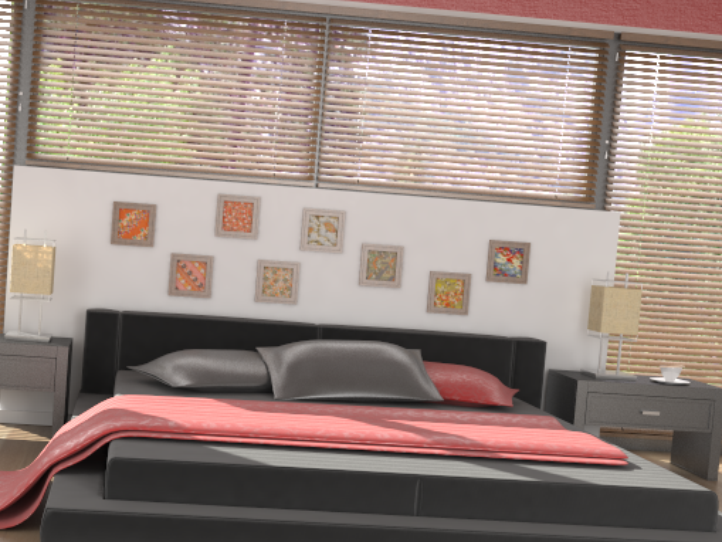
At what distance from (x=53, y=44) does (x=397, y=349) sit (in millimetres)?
2277

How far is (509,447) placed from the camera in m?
4.16

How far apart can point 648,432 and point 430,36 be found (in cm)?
230

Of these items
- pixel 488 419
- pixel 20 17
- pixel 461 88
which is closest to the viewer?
pixel 488 419

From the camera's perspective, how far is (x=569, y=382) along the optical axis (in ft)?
19.2

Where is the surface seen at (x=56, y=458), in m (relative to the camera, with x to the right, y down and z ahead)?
(-0.96, 0.59, 3.87)

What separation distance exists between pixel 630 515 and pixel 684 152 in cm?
312

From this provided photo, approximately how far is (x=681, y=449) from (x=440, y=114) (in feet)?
6.56

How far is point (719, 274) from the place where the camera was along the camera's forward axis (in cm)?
663

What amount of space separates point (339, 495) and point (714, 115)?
3783 mm

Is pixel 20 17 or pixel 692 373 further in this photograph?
pixel 692 373

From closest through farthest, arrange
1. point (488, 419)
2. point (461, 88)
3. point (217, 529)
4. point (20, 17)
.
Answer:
point (217, 529) < point (488, 419) < point (20, 17) < point (461, 88)

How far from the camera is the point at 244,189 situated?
19.4 feet

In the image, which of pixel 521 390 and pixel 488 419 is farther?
pixel 521 390

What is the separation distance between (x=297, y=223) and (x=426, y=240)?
0.63 metres

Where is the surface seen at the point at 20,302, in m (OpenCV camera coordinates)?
(-1.52, 0.14, 5.52)

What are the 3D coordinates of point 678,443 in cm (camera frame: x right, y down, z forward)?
(152, 83, 622)

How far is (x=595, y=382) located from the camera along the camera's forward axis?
578cm

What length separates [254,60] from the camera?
20.4 feet

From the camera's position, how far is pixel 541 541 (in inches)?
144

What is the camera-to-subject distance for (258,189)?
591 centimetres

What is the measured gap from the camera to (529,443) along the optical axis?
4218mm
